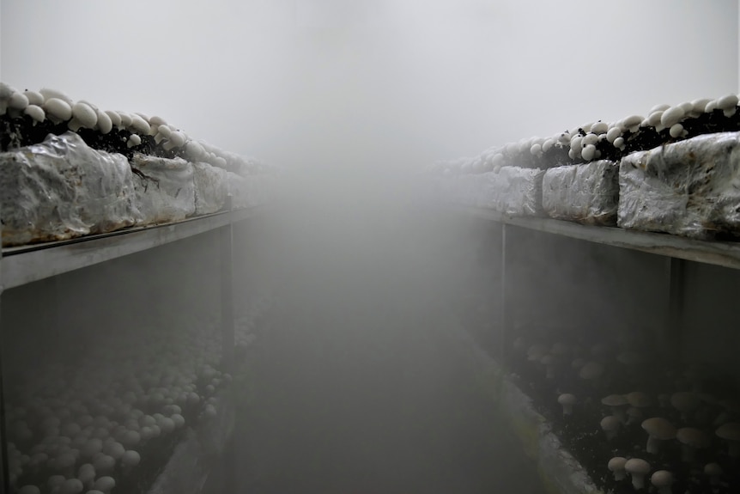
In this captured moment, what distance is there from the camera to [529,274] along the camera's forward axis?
3.61 meters

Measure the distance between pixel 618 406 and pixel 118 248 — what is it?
6.04ft

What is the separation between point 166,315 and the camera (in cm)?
301

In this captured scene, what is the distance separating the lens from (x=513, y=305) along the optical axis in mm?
3125

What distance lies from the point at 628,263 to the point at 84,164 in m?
2.61

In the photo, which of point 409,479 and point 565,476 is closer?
point 565,476

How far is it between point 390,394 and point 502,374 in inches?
30.5

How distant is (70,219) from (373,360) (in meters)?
2.87

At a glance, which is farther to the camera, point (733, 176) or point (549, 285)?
point (549, 285)

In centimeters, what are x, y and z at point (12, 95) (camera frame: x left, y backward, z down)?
(75, -99, -32)

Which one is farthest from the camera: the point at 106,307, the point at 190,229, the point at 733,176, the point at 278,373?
the point at 278,373

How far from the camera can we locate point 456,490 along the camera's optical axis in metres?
2.06

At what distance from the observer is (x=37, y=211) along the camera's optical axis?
3.20 ft

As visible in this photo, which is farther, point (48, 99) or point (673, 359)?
point (673, 359)

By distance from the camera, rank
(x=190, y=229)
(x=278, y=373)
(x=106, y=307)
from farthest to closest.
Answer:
(x=278, y=373)
(x=106, y=307)
(x=190, y=229)

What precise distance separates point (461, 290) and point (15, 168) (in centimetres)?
431

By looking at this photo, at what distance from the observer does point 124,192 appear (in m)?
1.33

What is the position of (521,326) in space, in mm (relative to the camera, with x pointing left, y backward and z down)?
(-968, -3010, 505)

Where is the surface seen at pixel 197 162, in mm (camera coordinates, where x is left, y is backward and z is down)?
(785, -2148, -384)

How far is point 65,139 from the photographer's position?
1.10 meters

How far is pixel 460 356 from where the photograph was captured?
136 inches

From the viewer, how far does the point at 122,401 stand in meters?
1.92

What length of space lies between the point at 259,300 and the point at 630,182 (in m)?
3.63
